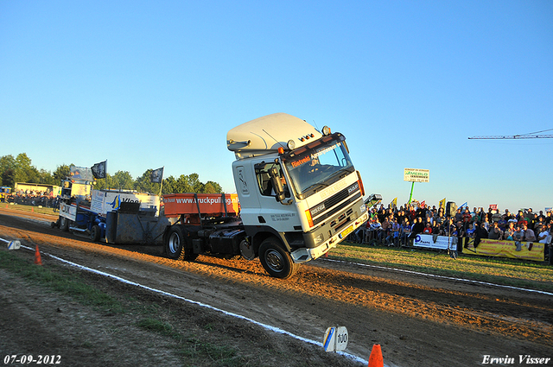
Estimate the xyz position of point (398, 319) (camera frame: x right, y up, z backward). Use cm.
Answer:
(193, -214, -584)

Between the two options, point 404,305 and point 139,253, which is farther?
point 139,253

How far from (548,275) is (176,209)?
11.6 m

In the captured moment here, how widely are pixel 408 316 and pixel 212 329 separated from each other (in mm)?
3136

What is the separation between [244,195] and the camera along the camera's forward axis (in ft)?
30.5

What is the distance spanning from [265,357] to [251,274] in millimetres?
5409

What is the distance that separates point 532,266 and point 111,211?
54.4ft

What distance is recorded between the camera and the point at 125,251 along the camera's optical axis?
43.4 ft

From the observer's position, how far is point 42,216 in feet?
102

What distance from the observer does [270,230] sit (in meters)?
8.73

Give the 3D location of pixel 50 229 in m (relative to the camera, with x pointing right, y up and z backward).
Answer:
(-12.46, -2.53, -20.41)

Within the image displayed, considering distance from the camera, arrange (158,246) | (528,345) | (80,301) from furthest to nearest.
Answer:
(158,246) > (80,301) > (528,345)

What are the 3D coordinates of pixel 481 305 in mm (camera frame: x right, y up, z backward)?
(3797, -2254, -6848)

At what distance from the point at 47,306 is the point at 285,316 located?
12.4 feet

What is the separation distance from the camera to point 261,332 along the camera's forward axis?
5039 mm

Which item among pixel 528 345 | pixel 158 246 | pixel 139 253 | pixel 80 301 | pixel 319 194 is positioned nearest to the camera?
pixel 528 345

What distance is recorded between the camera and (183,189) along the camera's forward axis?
53250 mm

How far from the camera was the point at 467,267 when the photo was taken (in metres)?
12.2

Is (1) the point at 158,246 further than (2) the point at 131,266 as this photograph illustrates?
Yes

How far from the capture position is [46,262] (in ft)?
31.7

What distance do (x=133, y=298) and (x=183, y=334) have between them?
2202 millimetres

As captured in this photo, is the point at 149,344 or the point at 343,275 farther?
the point at 343,275

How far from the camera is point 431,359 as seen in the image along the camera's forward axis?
4332 millimetres
